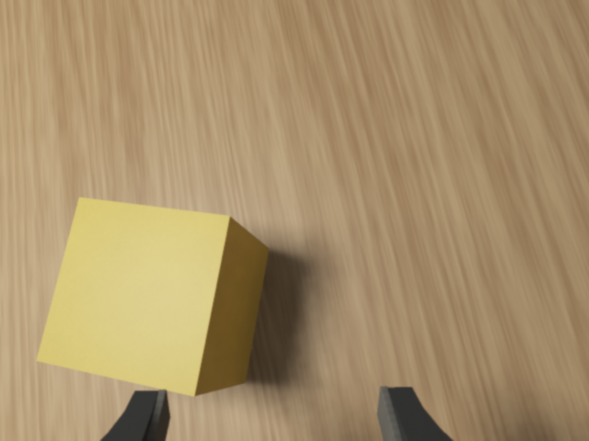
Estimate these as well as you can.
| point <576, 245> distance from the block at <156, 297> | 15.0cm |
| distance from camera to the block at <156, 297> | 15.4cm |
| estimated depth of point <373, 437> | 18.4cm |
